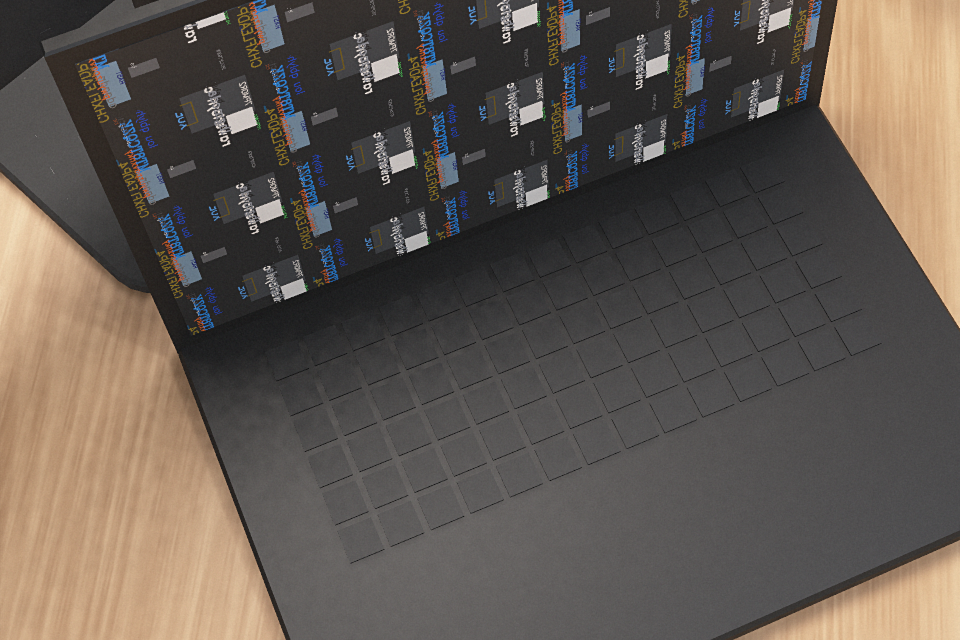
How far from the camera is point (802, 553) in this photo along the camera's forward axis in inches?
27.11

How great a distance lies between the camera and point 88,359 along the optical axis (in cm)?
75.3

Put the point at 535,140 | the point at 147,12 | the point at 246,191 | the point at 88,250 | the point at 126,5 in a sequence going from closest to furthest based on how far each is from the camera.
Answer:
the point at 147,12, the point at 246,191, the point at 535,140, the point at 88,250, the point at 126,5

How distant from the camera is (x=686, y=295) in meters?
0.745

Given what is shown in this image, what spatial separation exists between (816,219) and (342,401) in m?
0.243

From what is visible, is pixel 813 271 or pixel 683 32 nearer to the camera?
pixel 683 32

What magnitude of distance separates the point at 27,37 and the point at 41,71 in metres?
0.125

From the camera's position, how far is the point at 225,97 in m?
0.619

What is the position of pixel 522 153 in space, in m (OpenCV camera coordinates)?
(0.019, -0.076, 0.725)

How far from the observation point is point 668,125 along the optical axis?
0.753 m

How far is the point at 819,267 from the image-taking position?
0.749 m

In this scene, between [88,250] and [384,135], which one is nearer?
[384,135]

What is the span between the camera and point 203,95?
2.011 ft

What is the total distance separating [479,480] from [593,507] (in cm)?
5.2

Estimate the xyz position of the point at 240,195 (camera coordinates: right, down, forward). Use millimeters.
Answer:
(-101, -52, 669)

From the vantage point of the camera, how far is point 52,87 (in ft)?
2.659

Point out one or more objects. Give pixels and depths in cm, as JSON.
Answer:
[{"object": "laptop", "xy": [528, 308], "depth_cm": 74.4}]

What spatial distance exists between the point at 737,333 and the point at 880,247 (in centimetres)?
8.4
